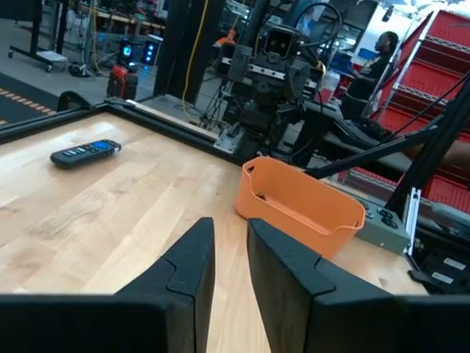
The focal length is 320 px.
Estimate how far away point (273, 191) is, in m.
0.628
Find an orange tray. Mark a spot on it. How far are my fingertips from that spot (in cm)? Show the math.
Where the fingertips would meet: pixel (232, 235), depth ≈ 11.0 cm
Orange tray: pixel (284, 197), depth ≈ 62.2 cm
Forward = object depth - fingertip depth = 62.2 - 11.0 = 51.2 cm
Right of the fingertips ≈ 14.9 cm
Down from the fingertips ≈ 1.6 cm
Straight-line distance = sqrt(forward^2 + right^2 + down^2) = sqrt(51.2^2 + 14.9^2 + 1.6^2) = 53.3 cm
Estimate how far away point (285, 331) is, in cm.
7.2
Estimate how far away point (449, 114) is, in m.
0.679
